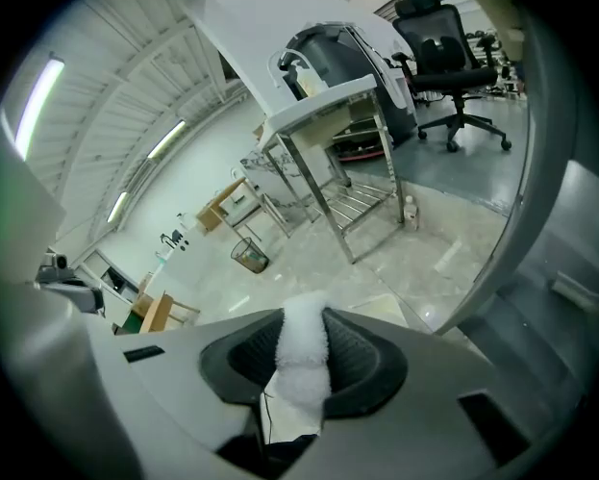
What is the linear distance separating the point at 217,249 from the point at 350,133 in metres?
2.73

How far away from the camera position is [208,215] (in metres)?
3.91

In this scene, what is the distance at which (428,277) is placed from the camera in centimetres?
52.7

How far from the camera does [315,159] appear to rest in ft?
4.06

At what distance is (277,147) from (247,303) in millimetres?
1423

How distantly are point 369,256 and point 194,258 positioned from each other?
2739 mm

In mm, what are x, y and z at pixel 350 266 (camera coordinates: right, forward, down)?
(300, 819, 160)

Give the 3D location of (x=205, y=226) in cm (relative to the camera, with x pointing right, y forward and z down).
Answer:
(-289.4, 401.9, -40.7)

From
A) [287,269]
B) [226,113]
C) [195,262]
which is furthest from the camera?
[226,113]

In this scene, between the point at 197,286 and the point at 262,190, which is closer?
the point at 262,190

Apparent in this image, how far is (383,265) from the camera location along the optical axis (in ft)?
2.33

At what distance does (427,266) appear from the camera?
1.833 ft

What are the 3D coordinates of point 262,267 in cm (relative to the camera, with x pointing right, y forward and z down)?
(-33.8, 127.6, 25.2)

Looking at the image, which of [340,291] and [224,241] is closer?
[340,291]

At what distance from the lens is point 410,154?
72.1 centimetres

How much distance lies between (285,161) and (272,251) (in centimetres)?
90.5

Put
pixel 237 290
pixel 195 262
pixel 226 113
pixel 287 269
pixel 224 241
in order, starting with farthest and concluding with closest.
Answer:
pixel 226 113, pixel 224 241, pixel 195 262, pixel 237 290, pixel 287 269

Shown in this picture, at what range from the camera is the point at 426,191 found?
0.52 metres

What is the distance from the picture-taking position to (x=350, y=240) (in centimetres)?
95.5

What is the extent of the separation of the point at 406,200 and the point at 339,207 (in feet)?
2.22

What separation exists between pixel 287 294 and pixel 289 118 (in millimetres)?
933

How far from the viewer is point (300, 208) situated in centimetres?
161.4

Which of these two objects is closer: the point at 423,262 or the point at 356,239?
the point at 423,262
